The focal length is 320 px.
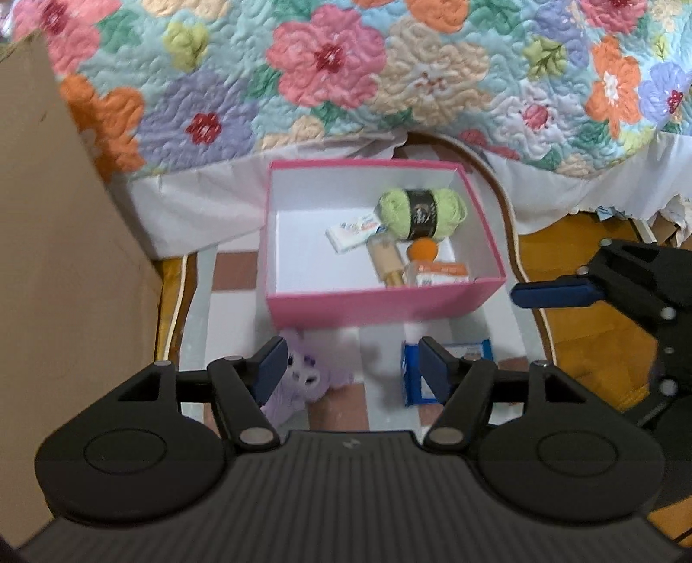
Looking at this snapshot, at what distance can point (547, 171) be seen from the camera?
1.409 feet

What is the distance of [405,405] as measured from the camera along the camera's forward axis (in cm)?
36.2

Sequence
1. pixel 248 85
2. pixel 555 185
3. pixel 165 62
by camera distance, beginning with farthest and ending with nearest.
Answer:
1. pixel 555 185
2. pixel 248 85
3. pixel 165 62

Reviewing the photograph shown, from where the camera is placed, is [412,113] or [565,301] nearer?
[565,301]

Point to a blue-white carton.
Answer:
(471, 349)

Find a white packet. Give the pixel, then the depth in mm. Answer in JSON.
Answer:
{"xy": [352, 232], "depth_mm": 468}

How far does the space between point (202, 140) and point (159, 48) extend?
0.461 feet

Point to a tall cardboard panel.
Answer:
[64, 260]

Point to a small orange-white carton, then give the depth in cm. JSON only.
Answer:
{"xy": [439, 274], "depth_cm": 43.4}

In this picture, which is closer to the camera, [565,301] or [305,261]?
[565,301]

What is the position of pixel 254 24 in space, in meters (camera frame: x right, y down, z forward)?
(-0.116, -0.299, 0.304)

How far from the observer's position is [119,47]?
20.6cm

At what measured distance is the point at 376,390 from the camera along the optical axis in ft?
1.233

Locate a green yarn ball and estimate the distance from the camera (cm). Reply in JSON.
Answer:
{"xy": [421, 212], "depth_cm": 44.6}

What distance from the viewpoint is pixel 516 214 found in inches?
20.26

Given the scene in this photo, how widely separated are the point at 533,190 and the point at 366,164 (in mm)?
282

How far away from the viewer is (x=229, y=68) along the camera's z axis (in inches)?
12.47

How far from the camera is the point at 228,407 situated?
6.7cm

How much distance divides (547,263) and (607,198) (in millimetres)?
267

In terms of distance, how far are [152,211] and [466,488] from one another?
454mm

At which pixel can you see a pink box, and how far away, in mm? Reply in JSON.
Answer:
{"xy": [380, 305], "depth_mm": 362}

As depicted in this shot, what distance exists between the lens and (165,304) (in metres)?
0.405

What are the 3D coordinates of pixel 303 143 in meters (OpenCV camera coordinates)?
(-0.066, -0.180, 0.444)
